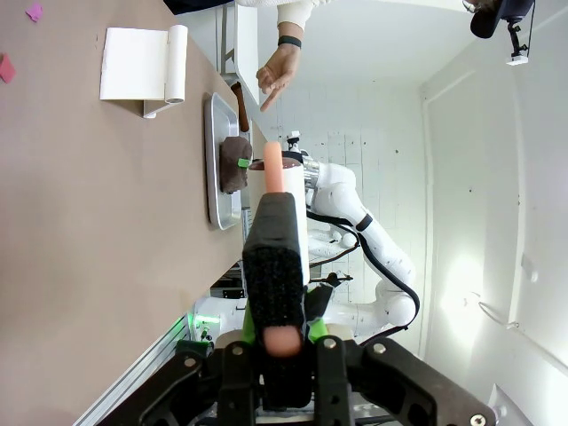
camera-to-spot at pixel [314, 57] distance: 10.8 ft
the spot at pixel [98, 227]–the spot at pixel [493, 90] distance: 9.7 ft
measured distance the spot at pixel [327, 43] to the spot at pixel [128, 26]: 10.1 ft
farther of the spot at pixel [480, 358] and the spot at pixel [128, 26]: the spot at pixel [480, 358]
